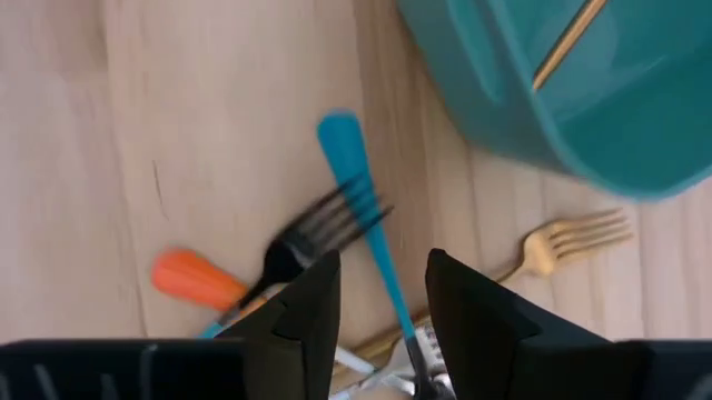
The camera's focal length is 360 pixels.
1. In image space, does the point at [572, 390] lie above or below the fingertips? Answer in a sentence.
The point at [572, 390] appears below the fingertips in the photo.
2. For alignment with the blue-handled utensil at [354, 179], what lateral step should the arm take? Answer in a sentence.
Laterally, the blue-handled utensil at [354, 179] lies away from the gripper tips by 1.0 centimetres to the left.
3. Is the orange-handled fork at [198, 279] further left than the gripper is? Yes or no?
yes
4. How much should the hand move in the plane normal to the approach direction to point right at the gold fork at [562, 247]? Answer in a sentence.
To line the gripper up with the gold fork at [562, 247] in its own frame, it should move 9.9 centimetres to the right and 3.2 centimetres down.
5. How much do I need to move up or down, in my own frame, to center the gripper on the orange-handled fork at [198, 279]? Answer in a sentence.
In the eye-in-hand camera, the up/down gap between the gripper's aim and the orange-handled fork at [198, 279] is 3.4 centimetres down.
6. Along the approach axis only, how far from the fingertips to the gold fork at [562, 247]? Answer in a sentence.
Along where the gripper points, the separation between its tips and the gold fork at [562, 247] is 7.2 centimetres.
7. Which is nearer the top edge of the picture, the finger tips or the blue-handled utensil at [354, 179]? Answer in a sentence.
The blue-handled utensil at [354, 179] is closer to the top edge than the finger tips.
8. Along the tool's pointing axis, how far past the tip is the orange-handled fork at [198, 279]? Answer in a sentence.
The orange-handled fork at [198, 279] lies ahead of the gripper tips, along the gripper axis, by 4.5 centimetres.
